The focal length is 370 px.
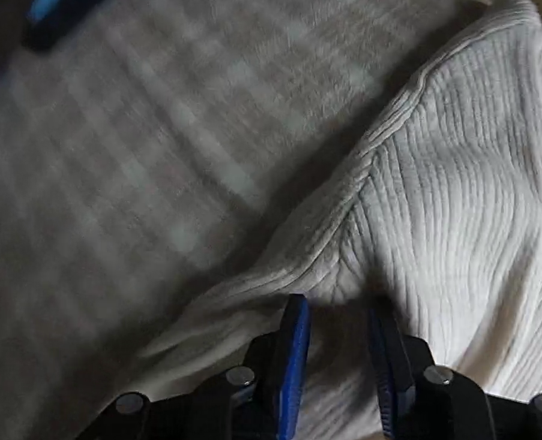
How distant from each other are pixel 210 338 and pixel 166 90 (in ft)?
0.378

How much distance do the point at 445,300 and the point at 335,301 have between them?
0.117 ft

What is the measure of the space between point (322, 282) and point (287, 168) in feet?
0.178

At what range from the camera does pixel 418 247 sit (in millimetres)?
108

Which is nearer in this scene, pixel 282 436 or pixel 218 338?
pixel 282 436

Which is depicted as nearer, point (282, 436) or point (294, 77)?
point (282, 436)

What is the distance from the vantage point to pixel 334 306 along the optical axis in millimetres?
115

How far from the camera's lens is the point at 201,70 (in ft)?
0.545

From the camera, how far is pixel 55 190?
17.0 cm

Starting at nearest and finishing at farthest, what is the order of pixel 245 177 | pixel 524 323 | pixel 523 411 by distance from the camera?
pixel 523 411
pixel 524 323
pixel 245 177

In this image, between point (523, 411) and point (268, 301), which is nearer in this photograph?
point (523, 411)

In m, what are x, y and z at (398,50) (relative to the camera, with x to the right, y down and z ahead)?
(0.057, -0.080, 0.152)

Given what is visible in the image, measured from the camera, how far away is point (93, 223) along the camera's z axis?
16.1 cm

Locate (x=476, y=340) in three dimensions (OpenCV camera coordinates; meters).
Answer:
(0.072, 0.044, 0.113)

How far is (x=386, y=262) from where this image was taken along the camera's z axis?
0.350 ft

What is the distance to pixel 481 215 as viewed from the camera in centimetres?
11.2

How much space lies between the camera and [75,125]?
0.576 ft

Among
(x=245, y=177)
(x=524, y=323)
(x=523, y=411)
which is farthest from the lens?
(x=245, y=177)

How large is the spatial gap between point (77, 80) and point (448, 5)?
210mm

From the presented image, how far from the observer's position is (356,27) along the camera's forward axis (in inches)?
6.18

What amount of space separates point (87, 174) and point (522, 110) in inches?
7.87

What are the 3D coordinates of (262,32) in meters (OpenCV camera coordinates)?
(-0.007, -0.091, 0.165)

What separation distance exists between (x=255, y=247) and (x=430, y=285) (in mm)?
68
